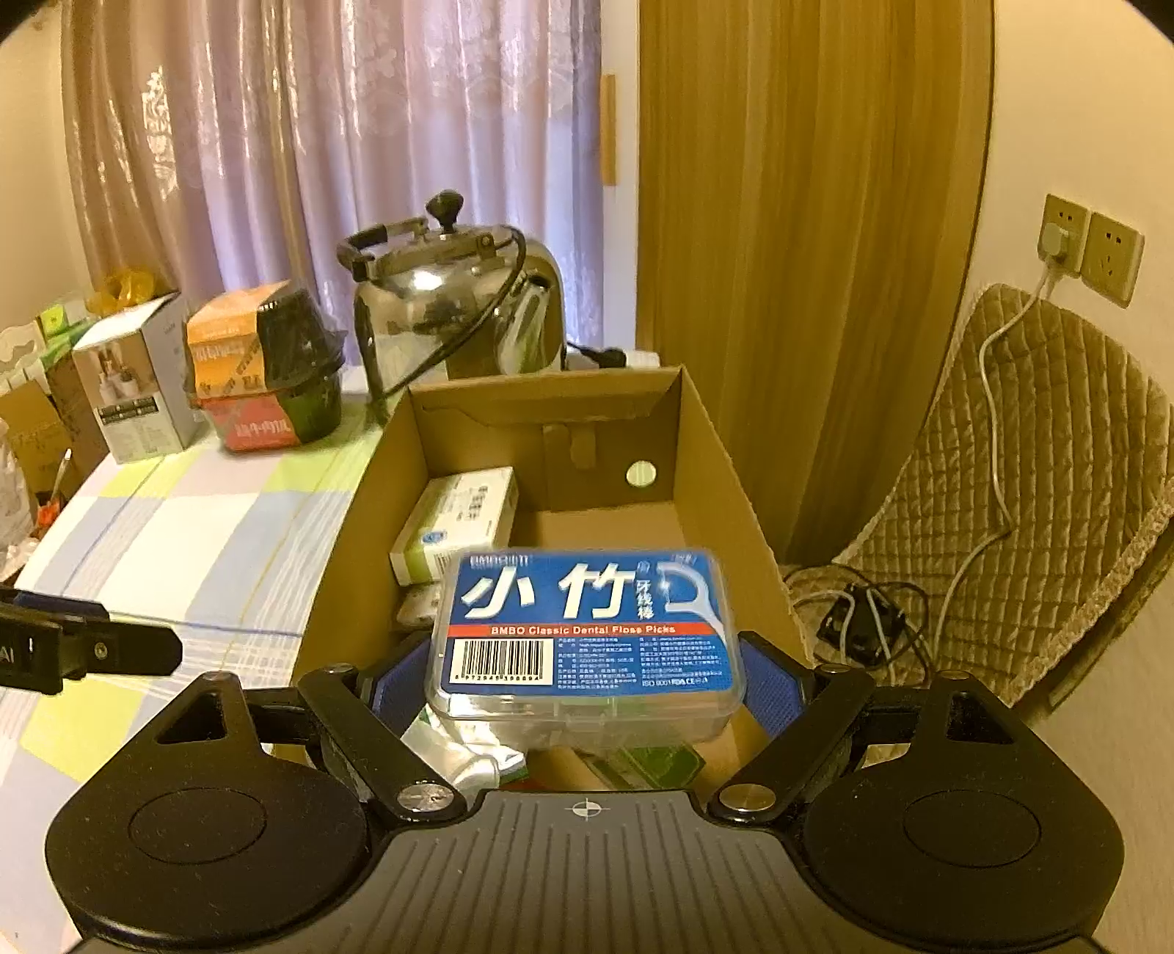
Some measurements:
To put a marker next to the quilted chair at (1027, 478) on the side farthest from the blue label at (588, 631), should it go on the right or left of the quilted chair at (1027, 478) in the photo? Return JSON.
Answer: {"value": "right"}
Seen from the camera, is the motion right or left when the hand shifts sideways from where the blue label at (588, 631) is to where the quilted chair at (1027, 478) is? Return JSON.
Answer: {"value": "right"}
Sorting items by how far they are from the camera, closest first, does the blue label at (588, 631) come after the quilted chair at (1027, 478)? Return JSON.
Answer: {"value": "no"}
